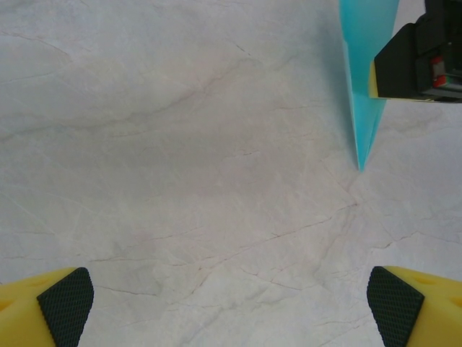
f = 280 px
viewer distance to the paper near (368, 19):
29.2 cm
the paper near (368, 19) lateral offset relative to the gripper:
14.7 cm to the right
the paper near (368, 19) vert. offset from the tool axis, wrist cam:
8.9 cm up
